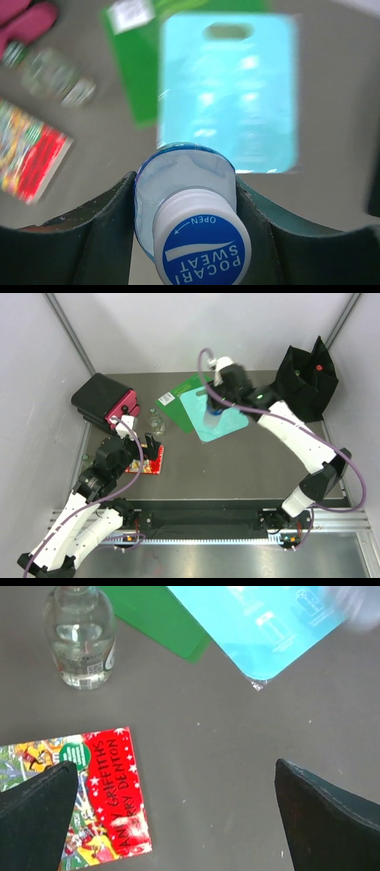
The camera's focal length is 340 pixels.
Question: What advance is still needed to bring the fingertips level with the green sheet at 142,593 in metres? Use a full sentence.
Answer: Along the gripper's pointing direction, the green sheet at 142,593 lies ahead of the fingertips by 0.34 metres.

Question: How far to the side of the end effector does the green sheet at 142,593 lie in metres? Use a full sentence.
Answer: I need to move sideways to line up with the green sheet at 142,593, and the move is 0.04 metres left.

